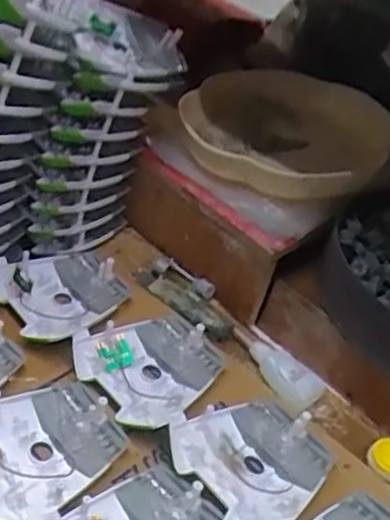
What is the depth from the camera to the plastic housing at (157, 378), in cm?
50.8
